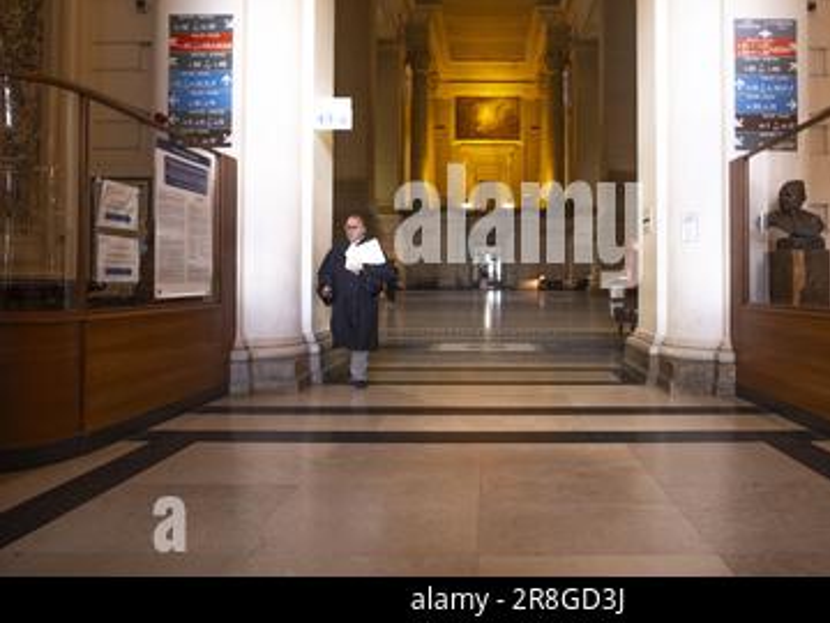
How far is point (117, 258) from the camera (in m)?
5.23
